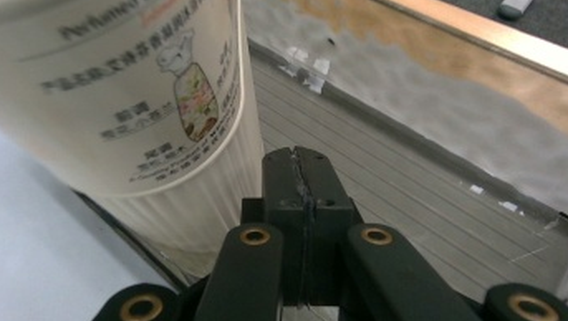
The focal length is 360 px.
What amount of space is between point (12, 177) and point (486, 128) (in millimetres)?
277

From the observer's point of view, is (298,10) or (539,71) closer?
(539,71)

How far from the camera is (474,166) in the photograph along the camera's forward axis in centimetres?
21.1

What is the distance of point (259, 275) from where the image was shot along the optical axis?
0.202 ft

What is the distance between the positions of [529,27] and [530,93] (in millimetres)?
1232

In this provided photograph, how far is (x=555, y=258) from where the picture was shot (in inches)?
7.37

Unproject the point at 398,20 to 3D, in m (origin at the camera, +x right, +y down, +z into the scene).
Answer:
(0.054, -0.066, 0.173)

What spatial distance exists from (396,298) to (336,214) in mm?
26

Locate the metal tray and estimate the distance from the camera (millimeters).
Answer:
(442, 182), 208 millimeters

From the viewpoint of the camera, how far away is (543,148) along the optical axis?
17.7 cm

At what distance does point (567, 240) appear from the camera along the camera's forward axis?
191 millimetres

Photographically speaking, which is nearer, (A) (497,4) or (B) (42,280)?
(B) (42,280)

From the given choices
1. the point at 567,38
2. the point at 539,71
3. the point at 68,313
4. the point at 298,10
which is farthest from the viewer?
the point at 567,38

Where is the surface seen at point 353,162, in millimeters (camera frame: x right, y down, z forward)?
(40, 1, 215)

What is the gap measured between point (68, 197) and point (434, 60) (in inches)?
8.50

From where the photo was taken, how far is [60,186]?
0.211 meters

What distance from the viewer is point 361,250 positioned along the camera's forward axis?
2.73 inches

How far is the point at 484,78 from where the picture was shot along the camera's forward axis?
0.168m
